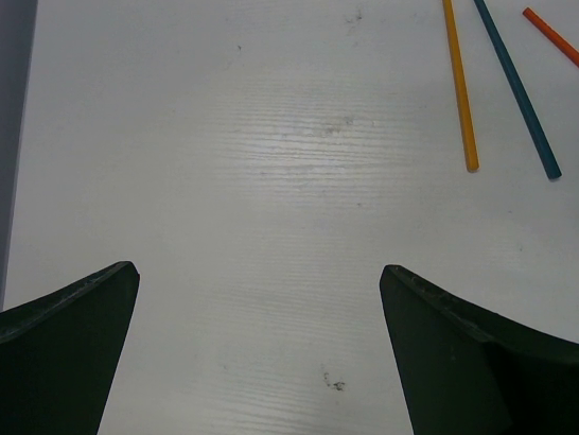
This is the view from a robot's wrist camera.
Question: Compute the depth of the table at (x=257, y=123) in camera coordinates.
a: 48.8 centimeters
b: 74.3 centimeters
c: 113.1 centimeters
d: 32.1 centimeters
Answer: d

Question: Compute the depth of the teal chopstick at (x=508, y=70) in camera coordinates.
a: 29.6 centimeters
b: 11.0 centimeters
c: 18.0 centimeters
d: 48.6 centimeters
Answer: a

Question: Compute the depth of the yellow chopstick at (x=457, y=70) in camera coordinates.
a: 57.8 centimeters
b: 30.1 centimeters
c: 15.6 centimeters
Answer: b

Question: Compute the depth of the spot at (x=434, y=28) in camera coordinates.
a: 66.4 centimeters
b: 142.6 centimeters
c: 30.9 centimeters
Answer: c

Question: Compute the depth of the spot at (x=387, y=149) in camera coordinates.
a: 15.1 centimeters
b: 61.3 centimeters
c: 30.4 centimeters
Answer: c

Question: Compute the depth of the spot at (x=528, y=318) in camera coordinates.
a: 27.7 centimeters
b: 41.2 centimeters
Answer: a

Question: Please tell me the depth of the spot at (x=249, y=111) as seen from the camera.
a: 17.2 centimeters
b: 32.3 centimeters
Answer: b

Question: distance from camera to the spot at (x=405, y=177)?
a: 8.4 centimeters
b: 30.0 centimeters
c: 12.9 centimeters
d: 19.6 centimeters
Answer: b

